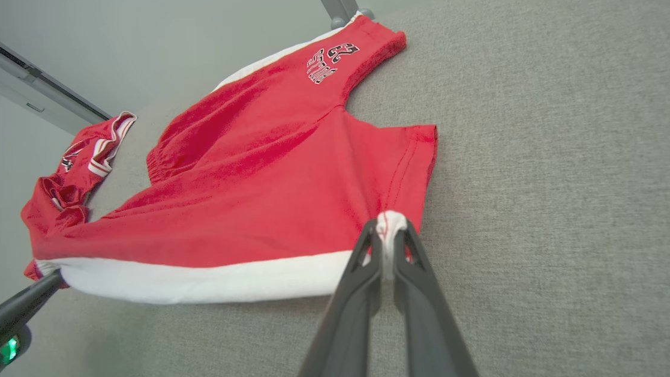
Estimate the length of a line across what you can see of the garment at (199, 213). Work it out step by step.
Physical size ≈ 28.4 cm
Edge pixels: (61, 272), (405, 126)
Apparent size = √((405 − 61)² + (272 − 126)²) = 374 px
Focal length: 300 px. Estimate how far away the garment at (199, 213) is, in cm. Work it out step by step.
Distance from the camera = focal length × physical size ÷ apparent size = 300 × 28.4 ÷ 374 = 22.8 cm
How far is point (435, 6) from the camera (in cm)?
32.6
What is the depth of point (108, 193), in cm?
42.5
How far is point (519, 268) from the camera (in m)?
0.162
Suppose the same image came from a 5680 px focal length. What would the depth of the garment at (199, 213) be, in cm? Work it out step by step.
Distance from the camera = focal length × physical size ÷ apparent size = 5680 × 28.4 ÷ 374 = 431.3 cm
